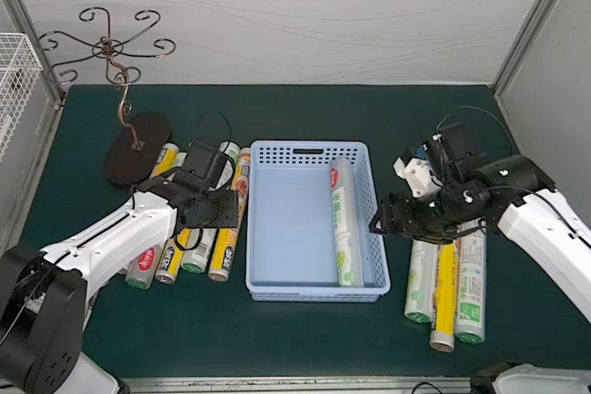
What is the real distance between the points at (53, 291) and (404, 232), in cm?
46.6
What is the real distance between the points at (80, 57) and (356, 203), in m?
0.615
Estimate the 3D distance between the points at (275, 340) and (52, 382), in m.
0.469
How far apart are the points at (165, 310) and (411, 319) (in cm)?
45.6
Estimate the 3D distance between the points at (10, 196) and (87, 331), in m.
0.411
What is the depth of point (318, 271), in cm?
90.9
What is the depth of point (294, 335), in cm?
86.3
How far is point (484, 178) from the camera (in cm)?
54.3
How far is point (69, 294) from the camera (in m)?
0.436
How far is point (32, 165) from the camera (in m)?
1.135
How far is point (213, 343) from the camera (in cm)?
83.5
